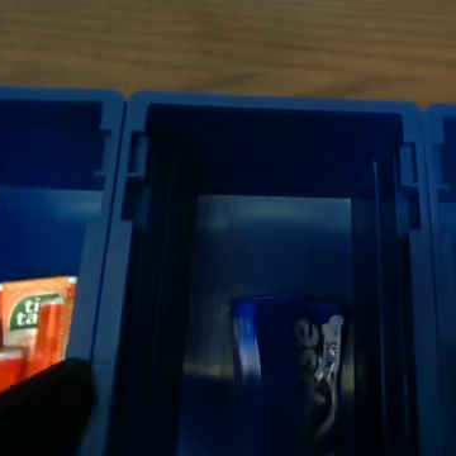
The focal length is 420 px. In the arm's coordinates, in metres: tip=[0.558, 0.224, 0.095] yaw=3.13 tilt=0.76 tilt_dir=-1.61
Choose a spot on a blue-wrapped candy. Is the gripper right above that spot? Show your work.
Blue-wrapped candy: at (297, 361)
Where the gripper would land: (288, 353)
Error right in the picture ~ 0.003 m
Error up in the picture ~ -0.003 m
Picture right, in the arm's axes = (cos(yaw), sin(yaw)) = (cos(3.13), sin(3.13)) = (-1.000, 0.012)
Picture up, in the arm's axes = (-sin(yaw), cos(yaw)) = (-0.012, -1.000)
Move = error right * picture right + error up * picture up = 0.003 * (-1.000, 0.012) + (-0.003) * (-0.012, -1.000) = (-0.003, 0.003) m
Target = tip + move = (0.558, 0.224) + (-0.003, 0.003) = (0.555, 0.227) m
Distance to move = sqrt((-0.003)**2 + 0.003**2) = 0.004 m
Lined up (within 0.02 m)? 0.004 < 0.02, so yes
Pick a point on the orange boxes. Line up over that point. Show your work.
Orange boxes: at (29, 316)
Where the gripper would land: (288, 353)
Error right in the picture ~ -0.111 m
Error up in the picture ~ 0.013 m
Picture right, in the arm's axes = (cos(yaw), sin(yaw)) = (cos(3.13), sin(3.13)) = (-1.000, 0.012)
Picture up, in the arm's axes = (-sin(yaw), cos(yaw)) = (-0.012, -1.000)
Move = error right * picture right + error up * picture up = -0.111 * (-1.000, 0.012) + 0.013 * (-0.012, -1.000) = (0.111, -0.014) m
Target = tip + move = (0.558, 0.224) + (0.111, -0.014) = (0.669, 0.210) m
Distance to move = sqrt(0.111**2 + (-0.014)**2) = 0.112 m
Already lined up (within 0.02 m)? 0.112 >= 0.02, so no
